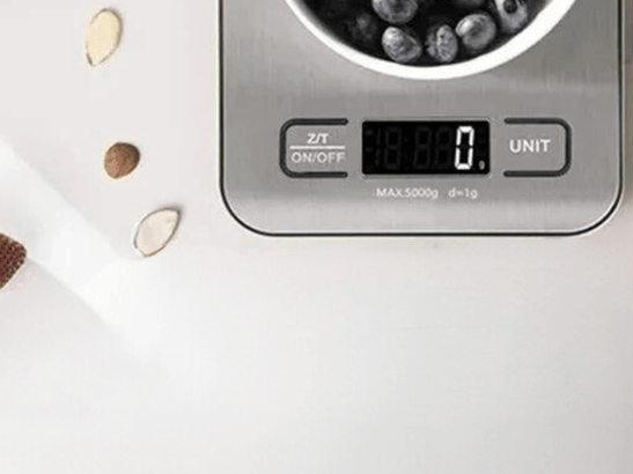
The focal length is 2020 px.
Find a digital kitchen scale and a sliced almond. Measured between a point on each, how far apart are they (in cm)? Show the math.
Digital kitchen scale: at (402, 125), depth ~ 72.1 cm
Sliced almond: at (102, 37), depth ~ 73.3 cm
Offset in the image plane ~ 11.3 cm
Depth offset = 73.3 - 72.1 = 1.2 cm
Distance = sqrt(offset in the image plane**2 + depth offset**2) = sqrt(11.3**2 + 1.2**2) = 11.4 cm
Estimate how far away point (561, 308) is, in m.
0.740
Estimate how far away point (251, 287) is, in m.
0.738
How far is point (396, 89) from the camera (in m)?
0.720
